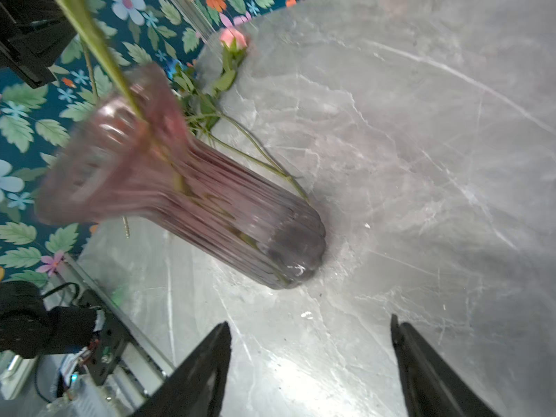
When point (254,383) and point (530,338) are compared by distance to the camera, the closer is point (530,338).
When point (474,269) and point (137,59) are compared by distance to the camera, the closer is point (474,269).
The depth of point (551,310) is 0.148 m.
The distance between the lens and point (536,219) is 0.170 m.
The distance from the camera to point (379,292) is 0.219 m.
